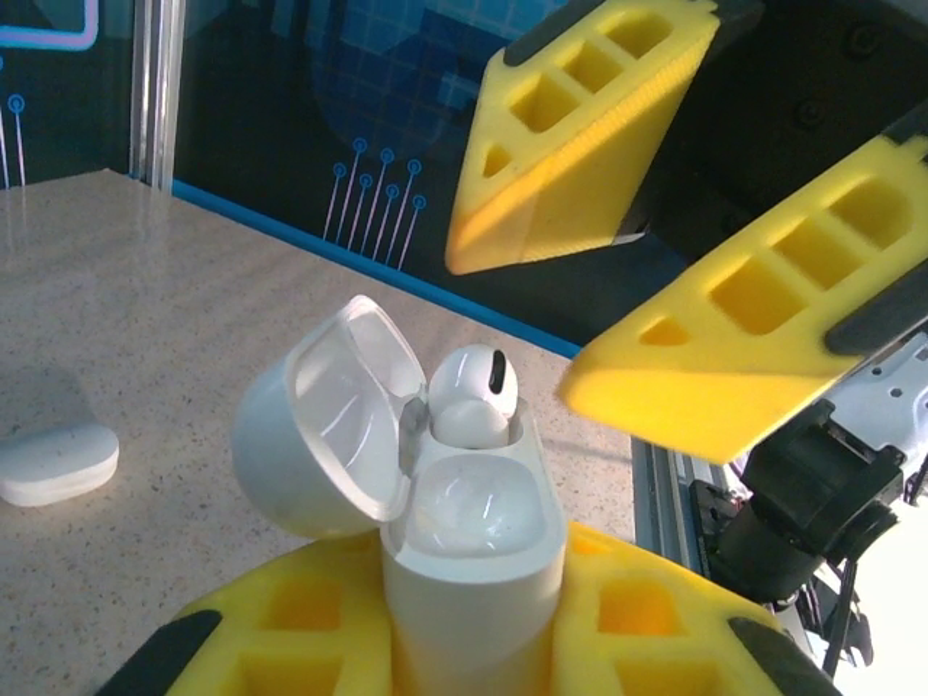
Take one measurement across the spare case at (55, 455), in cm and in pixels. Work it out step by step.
Actual span ~ 4.1 cm
Opposite edges: (50, 430), (66, 499)
Span in pixels = sqrt((66 - 50)**2 + (499 - 430)**2) = 71 px
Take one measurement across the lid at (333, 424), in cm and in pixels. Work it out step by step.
Actual span ~ 2.2 cm
Opposite edges: (279, 361), (403, 507)
Span in pixels = sqrt((403 - 279)**2 + (507 - 361)**2) = 192 px
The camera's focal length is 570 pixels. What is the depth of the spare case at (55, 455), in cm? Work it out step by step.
Depth = focal length * actual span / span in pixels = 570 * 4.1 / 71 = 32.9 cm
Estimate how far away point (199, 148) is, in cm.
74.4
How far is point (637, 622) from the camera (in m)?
0.069
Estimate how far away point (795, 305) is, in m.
0.082
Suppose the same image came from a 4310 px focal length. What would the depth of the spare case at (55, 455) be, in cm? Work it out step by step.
Depth = focal length * actual span / span in pixels = 4310 * 4.1 / 71 = 248.9 cm
